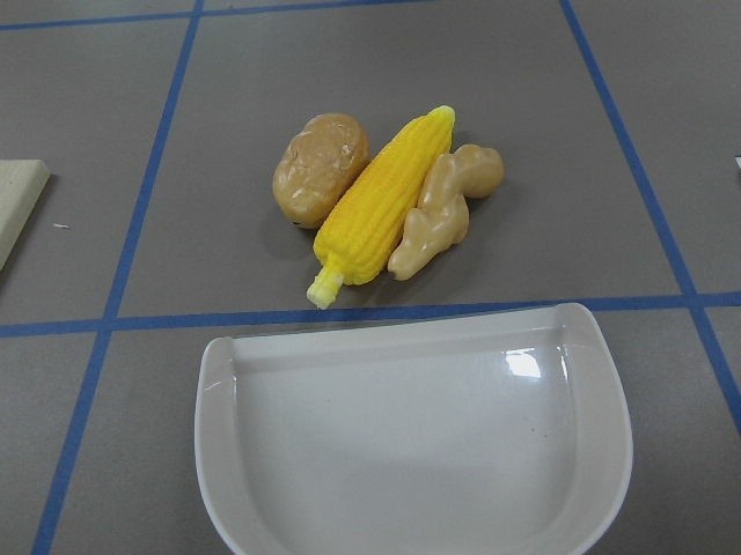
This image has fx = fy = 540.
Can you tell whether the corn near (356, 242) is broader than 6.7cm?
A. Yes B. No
B. No
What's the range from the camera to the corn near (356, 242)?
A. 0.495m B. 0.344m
B. 0.344m
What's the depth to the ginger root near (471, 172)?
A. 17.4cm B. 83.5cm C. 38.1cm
C. 38.1cm
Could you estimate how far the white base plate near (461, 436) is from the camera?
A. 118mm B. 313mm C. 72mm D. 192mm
B. 313mm
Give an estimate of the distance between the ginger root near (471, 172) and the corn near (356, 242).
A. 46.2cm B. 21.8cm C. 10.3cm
C. 10.3cm
